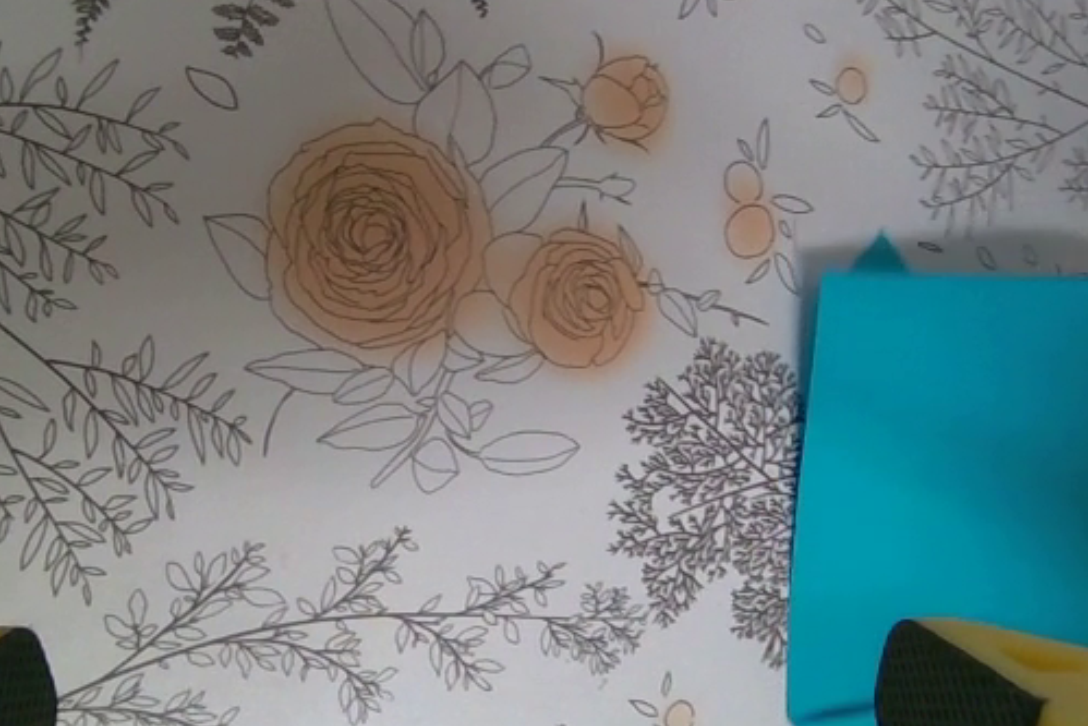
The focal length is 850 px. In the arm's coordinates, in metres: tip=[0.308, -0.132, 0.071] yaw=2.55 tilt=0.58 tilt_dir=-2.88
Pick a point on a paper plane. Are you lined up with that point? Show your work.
Paper plane: at (962, 482)
Spot straight below the gripper: (329, 545)
Offset right in the image ≈ 0.153 m
Offset up in the image ≈ -0.001 m
Image right, in the arm's axes = (cos(yaw), sin(yaw)) = (cos(2.55), sin(2.55)) = (-0.830, 0.558)
Image up, in the arm's axes = (-sin(yaw), cos(yaw)) = (-0.558, -0.830)
Move = offset right × image right + offset up × image up = 0.153 × (-0.830, 0.558) + (-0.001) × (-0.558, -0.830) = (-0.126, 0.086) m
Goal = tip + move = (0.308, -0.132) + (-0.126, 0.086) = (0.182, -0.046) m
Length of the move = √((-0.126)² + 0.086²) = 0.153 m
Lined up (within 0.02 m)? 0.153 ≥ 0.02, so no
